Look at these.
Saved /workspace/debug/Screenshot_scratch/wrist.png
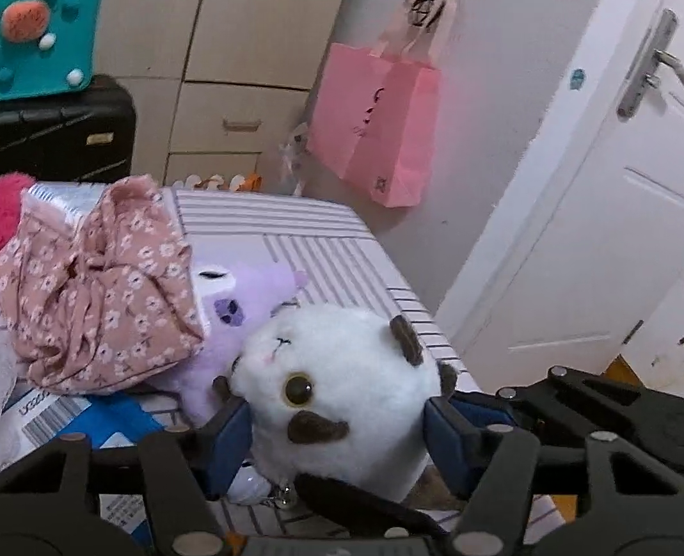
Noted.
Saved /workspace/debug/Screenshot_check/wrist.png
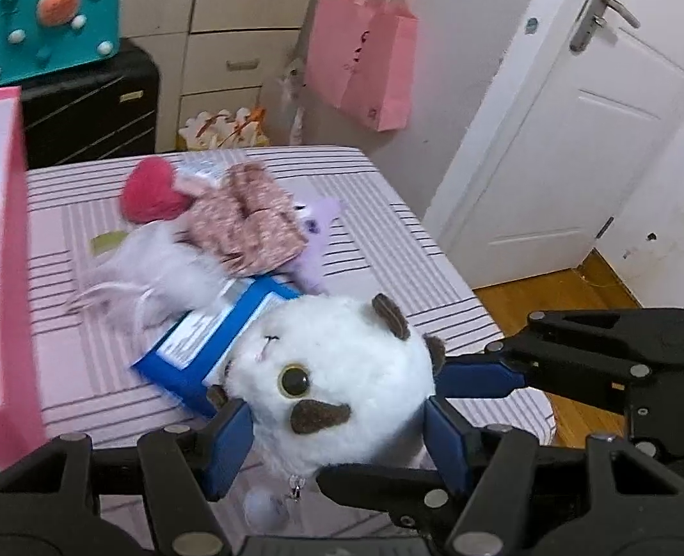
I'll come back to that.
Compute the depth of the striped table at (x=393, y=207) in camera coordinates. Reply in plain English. From where the picture was taken, the striped table at (x=393, y=207) is about 510 millimetres away.
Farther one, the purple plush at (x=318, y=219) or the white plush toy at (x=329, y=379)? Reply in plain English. Depth comparison of the purple plush at (x=318, y=219) and the white plush toy at (x=329, y=379): the farther is the purple plush.
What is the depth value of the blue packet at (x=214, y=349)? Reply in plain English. The blue packet at (x=214, y=349) sits 307 millimetres from the camera.
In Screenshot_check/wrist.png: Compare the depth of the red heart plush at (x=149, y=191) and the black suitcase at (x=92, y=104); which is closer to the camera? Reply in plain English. Out of the red heart plush at (x=149, y=191) and the black suitcase at (x=92, y=104), closest to the camera is the red heart plush.
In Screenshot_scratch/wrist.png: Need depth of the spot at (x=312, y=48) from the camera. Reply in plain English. The camera depth at the spot at (x=312, y=48) is 1085 millimetres.
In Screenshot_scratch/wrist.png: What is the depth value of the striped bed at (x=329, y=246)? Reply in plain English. The striped bed at (x=329, y=246) lies at roughly 343 millimetres from the camera.
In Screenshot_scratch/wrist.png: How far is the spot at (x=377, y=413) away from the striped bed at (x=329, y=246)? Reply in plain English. The segment joining the spot at (x=377, y=413) and the striped bed at (x=329, y=246) has a length of 213 millimetres.
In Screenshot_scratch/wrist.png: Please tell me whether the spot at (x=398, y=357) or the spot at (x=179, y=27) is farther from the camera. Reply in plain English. Between the spot at (x=179, y=27) and the spot at (x=398, y=357), the one that lies farther from the camera is the spot at (x=179, y=27).
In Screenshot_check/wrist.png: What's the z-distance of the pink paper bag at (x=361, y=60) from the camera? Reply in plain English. From the lens, the pink paper bag at (x=361, y=60) is about 978 millimetres away.
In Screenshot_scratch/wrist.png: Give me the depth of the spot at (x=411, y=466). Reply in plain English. Measured from the camera, the spot at (x=411, y=466) is 149 millimetres away.
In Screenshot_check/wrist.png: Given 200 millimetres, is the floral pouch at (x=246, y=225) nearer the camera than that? No
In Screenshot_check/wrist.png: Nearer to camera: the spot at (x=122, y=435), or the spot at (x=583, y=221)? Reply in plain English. Checking the spot at (x=122, y=435) against the spot at (x=583, y=221), the one with less depth is the spot at (x=122, y=435).
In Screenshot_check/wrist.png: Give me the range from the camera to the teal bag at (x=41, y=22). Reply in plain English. The teal bag at (x=41, y=22) appears at a camera distance of 619 millimetres.
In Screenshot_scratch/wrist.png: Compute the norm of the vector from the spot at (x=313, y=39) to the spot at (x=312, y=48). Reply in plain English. The real-world distance between the spot at (x=313, y=39) and the spot at (x=312, y=48) is approximately 25 millimetres.
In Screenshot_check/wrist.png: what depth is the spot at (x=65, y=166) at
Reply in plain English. The distance from the camera to the spot at (x=65, y=166) is 404 millimetres.
